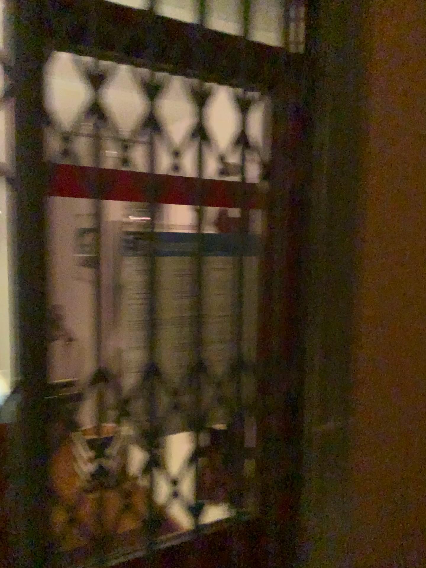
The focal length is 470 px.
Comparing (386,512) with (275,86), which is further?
(386,512)

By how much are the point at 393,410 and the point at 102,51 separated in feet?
4.55

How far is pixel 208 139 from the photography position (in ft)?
6.74

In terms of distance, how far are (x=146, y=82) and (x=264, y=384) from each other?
3.87ft

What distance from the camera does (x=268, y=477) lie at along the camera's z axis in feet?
4.73

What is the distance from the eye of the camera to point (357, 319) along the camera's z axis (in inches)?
56.6

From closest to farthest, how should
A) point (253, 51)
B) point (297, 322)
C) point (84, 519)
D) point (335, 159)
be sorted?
point (84, 519), point (253, 51), point (335, 159), point (297, 322)

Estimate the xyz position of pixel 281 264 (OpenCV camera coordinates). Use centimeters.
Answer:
(21, -4, 146)

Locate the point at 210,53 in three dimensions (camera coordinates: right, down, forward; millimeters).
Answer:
(-4, -593, 1250)

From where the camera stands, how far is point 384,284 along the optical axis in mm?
1516

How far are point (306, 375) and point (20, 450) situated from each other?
83cm

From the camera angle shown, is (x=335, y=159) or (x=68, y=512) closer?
(x=68, y=512)

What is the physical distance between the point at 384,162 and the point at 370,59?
11.7 inches

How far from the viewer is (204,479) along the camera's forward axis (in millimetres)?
1295

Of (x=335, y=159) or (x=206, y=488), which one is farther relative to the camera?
(x=335, y=159)

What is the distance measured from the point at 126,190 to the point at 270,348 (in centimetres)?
65

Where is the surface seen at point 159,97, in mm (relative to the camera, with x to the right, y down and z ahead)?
(-211, -727, 1912)

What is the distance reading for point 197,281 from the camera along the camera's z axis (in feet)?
4.56

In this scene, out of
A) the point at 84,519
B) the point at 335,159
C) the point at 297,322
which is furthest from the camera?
the point at 297,322

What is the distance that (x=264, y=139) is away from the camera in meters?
1.36

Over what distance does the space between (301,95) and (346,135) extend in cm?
18

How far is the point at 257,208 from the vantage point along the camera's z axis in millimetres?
1367

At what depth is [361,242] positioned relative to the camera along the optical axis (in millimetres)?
1430
